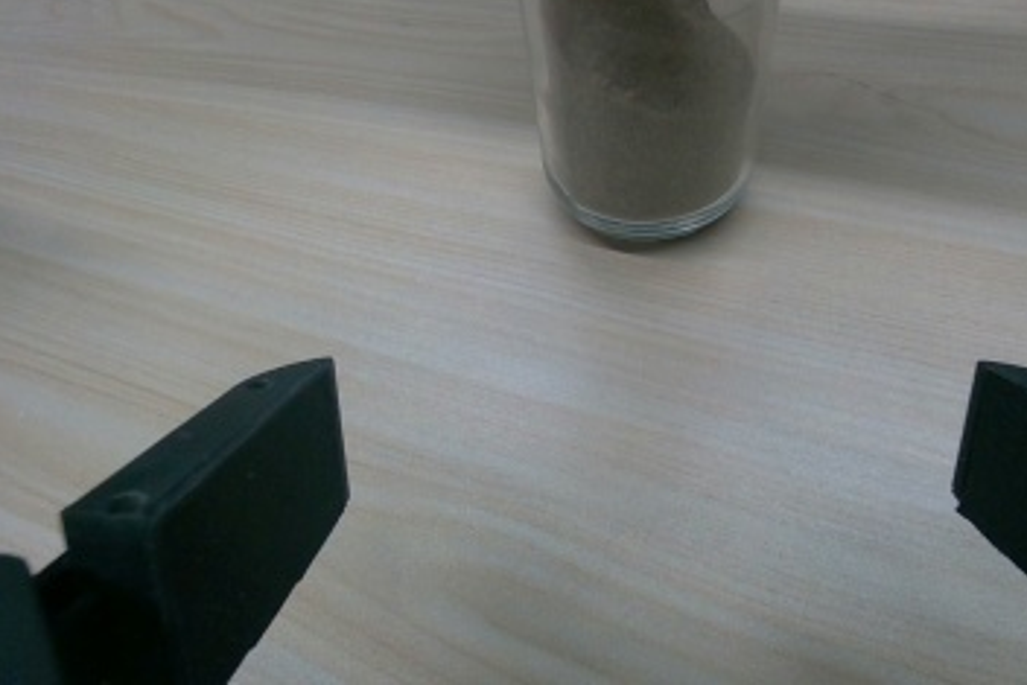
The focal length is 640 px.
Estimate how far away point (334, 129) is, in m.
0.215
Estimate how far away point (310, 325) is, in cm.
16.1
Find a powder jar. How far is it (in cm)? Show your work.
Pixel: (649, 118)
Edge pixels: (538, 113), (754, 113)
Apparent size = 754 - 538 = 216 px
Actual size ≈ 5.2 cm
Depth = focal length · actual size / apparent size = 640 · 5.2 / 216 = 15.4 cm
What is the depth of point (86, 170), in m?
0.212
